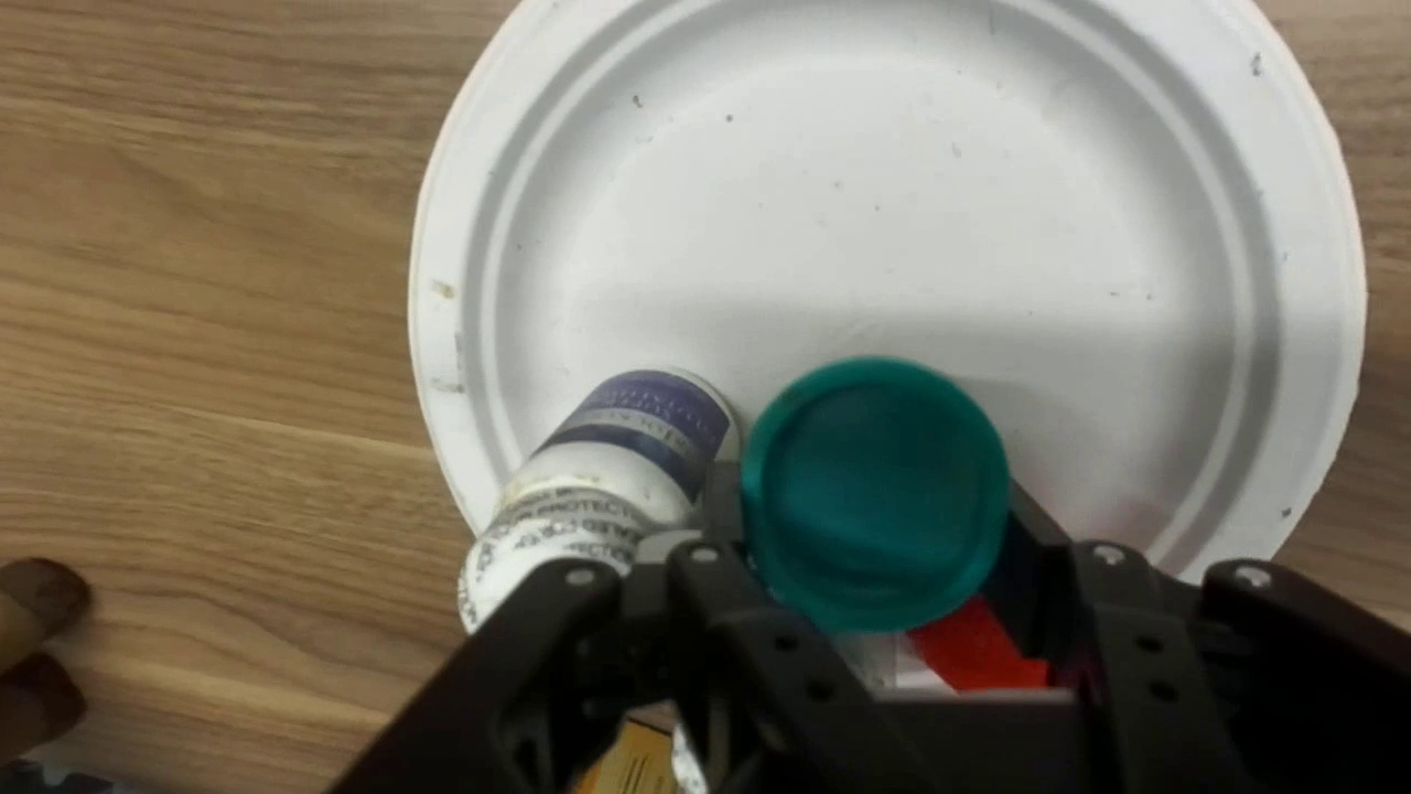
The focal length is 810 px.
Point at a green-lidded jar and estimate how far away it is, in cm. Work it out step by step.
Location: (878, 484)
Edges: (875, 357), (875, 632)
Apparent size = 632 - 357 = 275 px
True size: about 5.1 cm
Distance = focal length * true size / apparent size = 810 * 5.1 / 275 = 15.0 cm
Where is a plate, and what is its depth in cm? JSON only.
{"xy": [936, 189], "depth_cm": 19.1}
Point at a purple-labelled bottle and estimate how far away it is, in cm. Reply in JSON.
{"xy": [652, 429], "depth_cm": 16.7}
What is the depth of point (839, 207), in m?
0.20
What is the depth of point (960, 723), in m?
0.09
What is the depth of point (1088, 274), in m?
0.19
